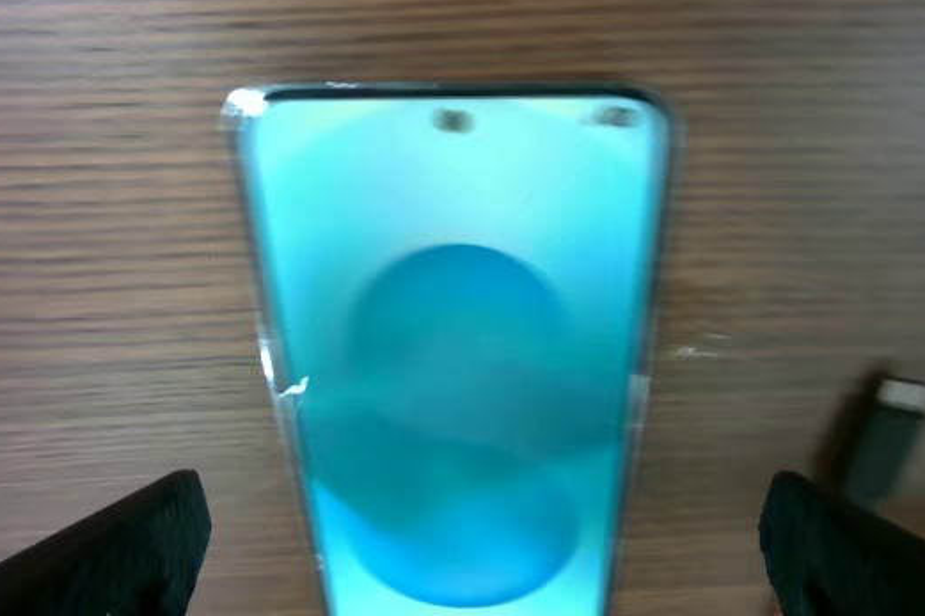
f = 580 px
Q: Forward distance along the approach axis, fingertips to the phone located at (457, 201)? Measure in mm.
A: 25 mm
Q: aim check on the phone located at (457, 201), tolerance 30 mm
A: no
